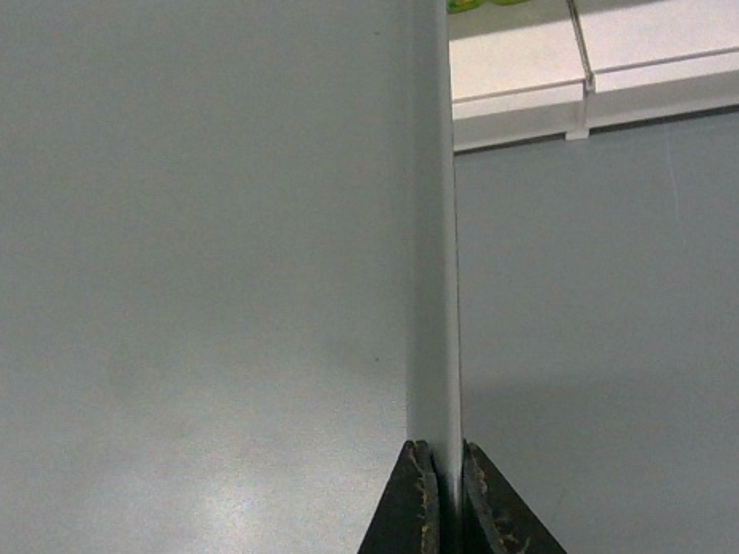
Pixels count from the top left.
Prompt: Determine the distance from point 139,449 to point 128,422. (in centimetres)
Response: Somewhere around 0.6 cm.

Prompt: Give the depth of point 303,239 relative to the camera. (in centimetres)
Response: Roughly 12.2 cm from the viewpoint.

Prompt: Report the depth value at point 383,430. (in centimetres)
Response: Looks like 10.6 cm.

